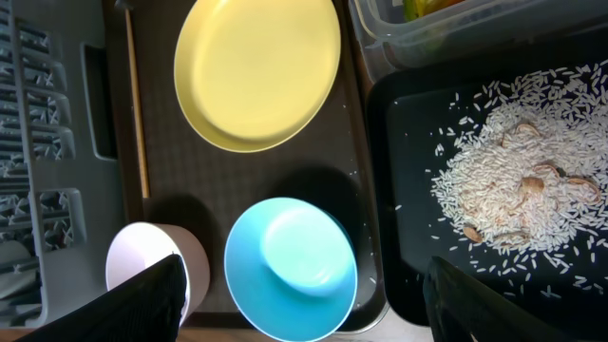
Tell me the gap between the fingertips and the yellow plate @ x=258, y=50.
roughly 271 millimeters
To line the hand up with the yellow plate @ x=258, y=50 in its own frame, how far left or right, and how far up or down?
In gripper coordinates, pointing the fingers straight at the yellow plate @ x=258, y=50 calls for a shift of 45 millimeters to the left and 51 millimeters up.
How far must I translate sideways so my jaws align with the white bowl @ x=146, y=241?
172 millimeters to the left to line up with the white bowl @ x=146, y=241.
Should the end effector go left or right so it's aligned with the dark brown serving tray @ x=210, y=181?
Easy: left.
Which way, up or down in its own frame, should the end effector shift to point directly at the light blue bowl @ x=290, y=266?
In the gripper's own frame, the vertical direction toward the light blue bowl @ x=290, y=266 is down.
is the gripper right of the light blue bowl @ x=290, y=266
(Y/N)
Y
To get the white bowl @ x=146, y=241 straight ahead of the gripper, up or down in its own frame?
For pointing at the white bowl @ x=146, y=241, the required vertical shift in the gripper's own frame is down.
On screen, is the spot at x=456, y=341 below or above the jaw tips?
In the image, the spot at x=456, y=341 is below the jaw tips.
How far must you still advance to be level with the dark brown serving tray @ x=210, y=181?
Something like 230 millimeters.
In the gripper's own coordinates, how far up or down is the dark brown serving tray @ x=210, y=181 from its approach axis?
For the arm to point straight at the dark brown serving tray @ x=210, y=181, its up/down shift in the tool frame is 82 millimeters down.
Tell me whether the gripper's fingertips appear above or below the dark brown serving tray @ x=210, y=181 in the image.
In the image, the gripper's fingertips are below the dark brown serving tray @ x=210, y=181.
